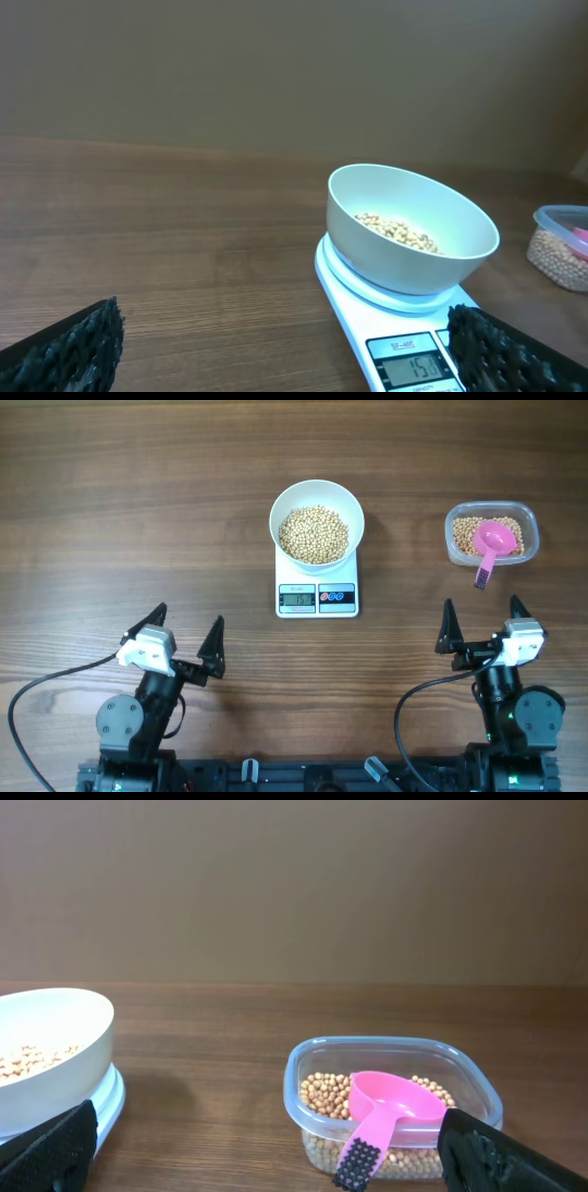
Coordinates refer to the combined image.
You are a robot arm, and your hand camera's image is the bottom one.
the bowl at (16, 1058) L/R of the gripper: left
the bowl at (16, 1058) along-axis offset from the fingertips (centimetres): 20
